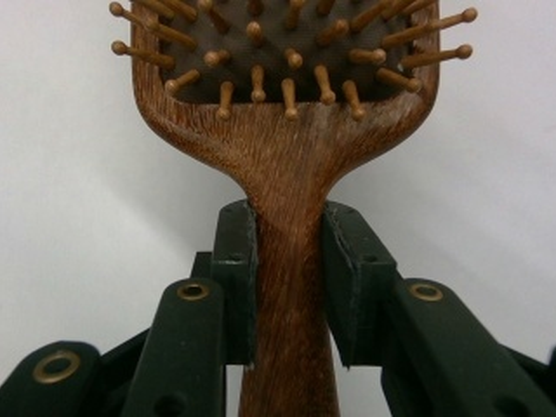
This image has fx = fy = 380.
The straight-line distance between the surface at (468, 233) and the surface at (99, 138) is 164 mm.
The straight-line distance between the surface at (16, 54) and the surface at (353, 58) is 181 mm.
The straight-line distance between the surface at (306, 297) and the surface at (421, 66) is 57 mm.
